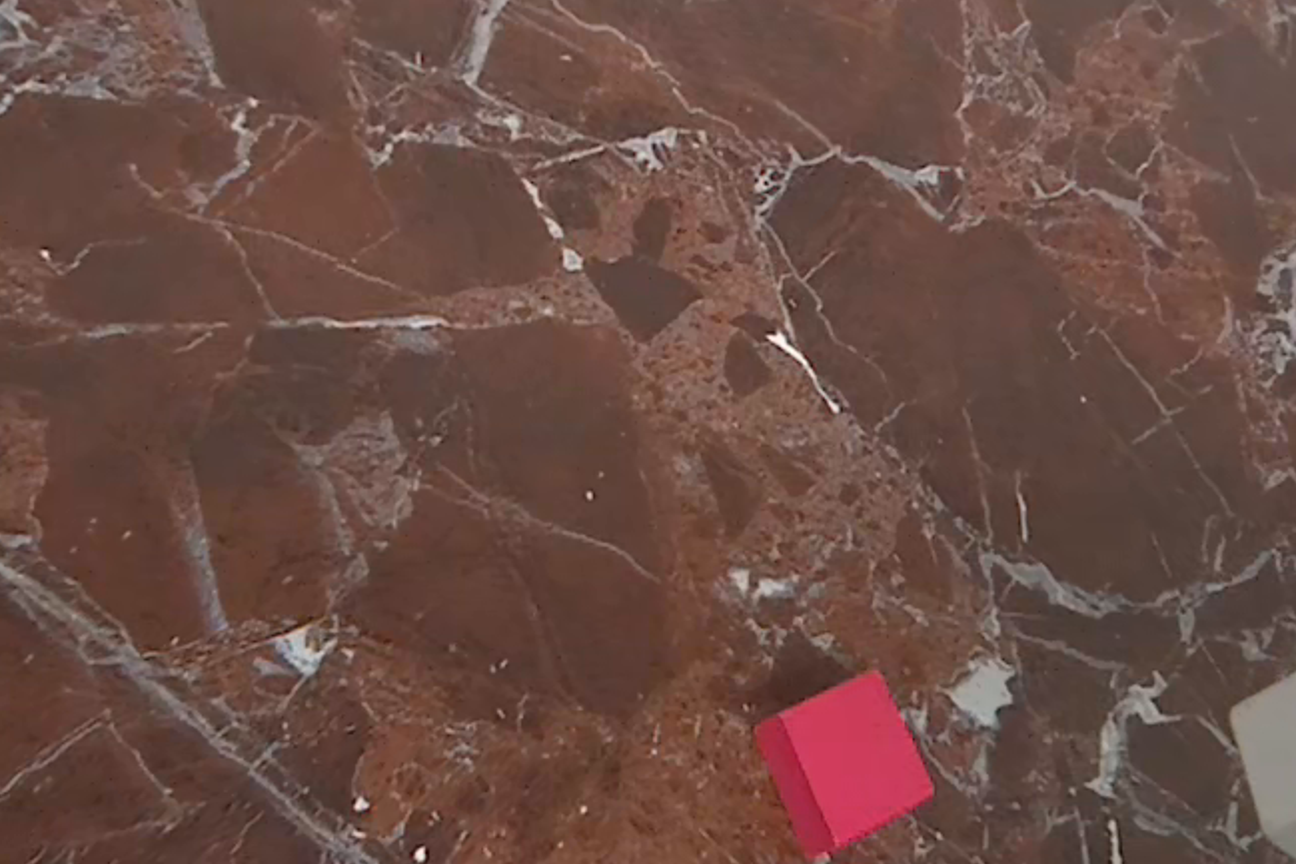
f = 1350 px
Would you mind estimating how wide the red cube at [837, 751] is? I need it in centimetres.

3.4 centimetres

